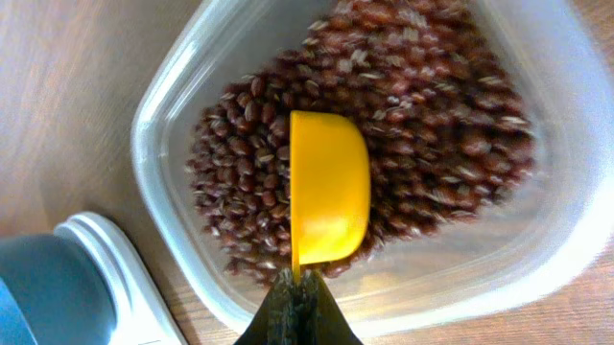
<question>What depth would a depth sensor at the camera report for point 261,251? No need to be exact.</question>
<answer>About 15 centimetres</answer>
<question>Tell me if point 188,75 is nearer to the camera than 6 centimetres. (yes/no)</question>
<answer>No</answer>
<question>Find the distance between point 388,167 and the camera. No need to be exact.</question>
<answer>About 12 centimetres</answer>
